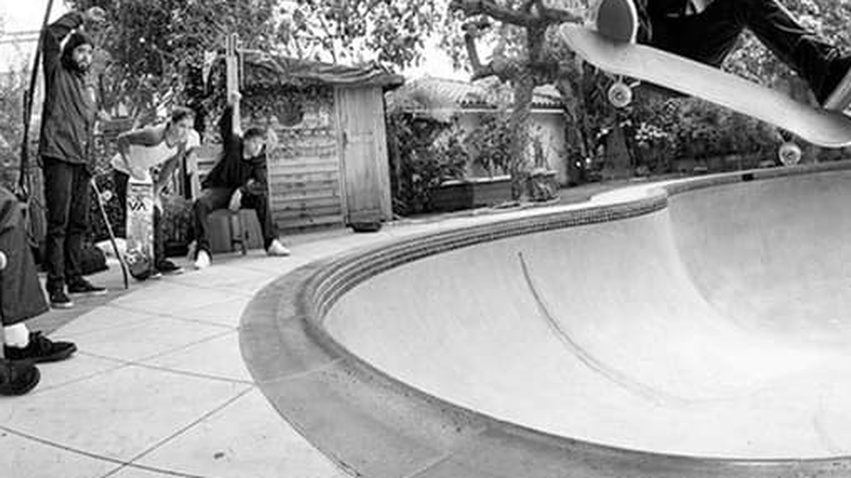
1. What does the upright skateboard near column 139, row 228 measure across? Reply in plain English.
The span of the upright skateboard near column 139, row 228 from edge to edge is 0.6 feet.
2. So how long's the standing man in jacket? Reply in plain English.
Physically, the standing man in jacket is about 5.3 feet in length.
3. What length does the upright skateboard near column 139, row 228 have? Reply in plain English.
From one end to the other, the upright skateboard near column 139, row 228 is roughly 2.3 feet.
